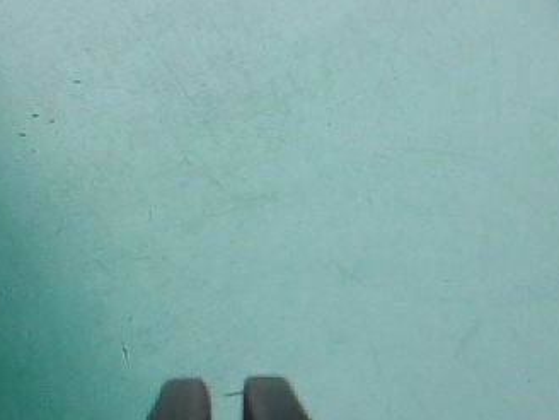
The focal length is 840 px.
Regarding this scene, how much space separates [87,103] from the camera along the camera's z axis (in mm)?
436

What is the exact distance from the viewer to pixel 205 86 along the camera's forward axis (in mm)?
437

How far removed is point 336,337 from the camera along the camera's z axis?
13.82 inches

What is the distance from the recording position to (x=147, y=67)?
44.7 cm

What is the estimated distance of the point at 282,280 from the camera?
1.208 feet

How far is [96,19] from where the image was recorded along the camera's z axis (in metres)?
0.47

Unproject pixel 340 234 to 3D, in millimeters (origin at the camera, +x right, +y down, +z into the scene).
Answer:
(27, 11, 380)

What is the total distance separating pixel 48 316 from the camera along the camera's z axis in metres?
0.37

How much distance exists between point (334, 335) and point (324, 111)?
12.2 cm

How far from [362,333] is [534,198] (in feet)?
0.33

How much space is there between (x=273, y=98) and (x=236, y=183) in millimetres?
55

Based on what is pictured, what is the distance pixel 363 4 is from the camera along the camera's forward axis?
46.1cm

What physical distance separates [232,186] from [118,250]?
62mm

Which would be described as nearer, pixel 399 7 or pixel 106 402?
pixel 106 402

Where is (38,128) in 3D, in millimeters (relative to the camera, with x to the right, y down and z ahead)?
(-124, -42, 429)

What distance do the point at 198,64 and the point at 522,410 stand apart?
236 mm

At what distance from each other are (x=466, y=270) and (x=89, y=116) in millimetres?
203

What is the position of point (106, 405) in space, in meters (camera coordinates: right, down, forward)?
(-0.071, 0.080, 0.342)

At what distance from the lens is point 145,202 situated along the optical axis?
0.40 m

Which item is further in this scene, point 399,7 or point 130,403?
point 399,7
